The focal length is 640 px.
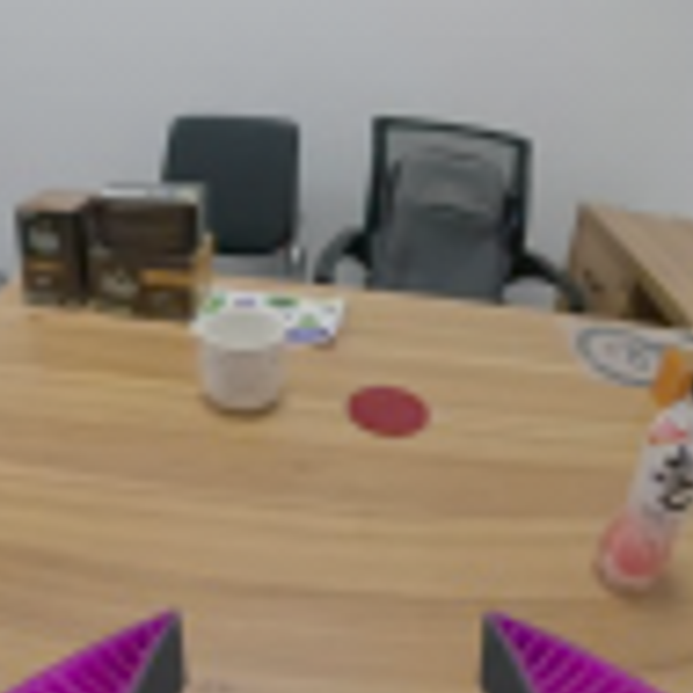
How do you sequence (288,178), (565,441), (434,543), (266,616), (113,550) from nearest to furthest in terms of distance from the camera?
(266,616)
(113,550)
(434,543)
(565,441)
(288,178)

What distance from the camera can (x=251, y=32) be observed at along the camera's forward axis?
1.780 meters

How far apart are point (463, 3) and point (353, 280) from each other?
1008 millimetres

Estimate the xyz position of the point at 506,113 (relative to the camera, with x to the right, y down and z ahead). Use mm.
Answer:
(508, -746, 1892)

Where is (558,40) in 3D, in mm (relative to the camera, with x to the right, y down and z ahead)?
(664, -973, 1768)

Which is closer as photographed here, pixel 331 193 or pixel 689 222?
pixel 689 222

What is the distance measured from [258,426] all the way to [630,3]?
187.0cm

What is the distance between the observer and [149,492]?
0.554 m

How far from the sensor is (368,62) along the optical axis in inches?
71.86

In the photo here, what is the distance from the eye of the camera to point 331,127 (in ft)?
6.328

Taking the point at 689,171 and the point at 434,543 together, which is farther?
the point at 689,171

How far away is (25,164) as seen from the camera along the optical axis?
1.953 m

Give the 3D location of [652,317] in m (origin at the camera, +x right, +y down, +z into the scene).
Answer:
(0.693, -0.074, 1.331)

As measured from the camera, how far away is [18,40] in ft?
5.710

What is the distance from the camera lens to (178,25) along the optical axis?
1759 mm

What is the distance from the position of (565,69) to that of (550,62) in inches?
2.12

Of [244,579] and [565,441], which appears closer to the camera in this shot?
[244,579]

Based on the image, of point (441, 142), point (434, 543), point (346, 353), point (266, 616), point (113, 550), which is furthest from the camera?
point (441, 142)

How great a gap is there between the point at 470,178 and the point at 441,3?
0.688 metres

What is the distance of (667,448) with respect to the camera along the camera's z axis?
1.437ft

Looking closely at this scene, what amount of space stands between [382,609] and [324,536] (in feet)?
0.297

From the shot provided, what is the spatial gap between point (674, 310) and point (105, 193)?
3.295 ft

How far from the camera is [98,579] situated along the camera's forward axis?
1.504ft
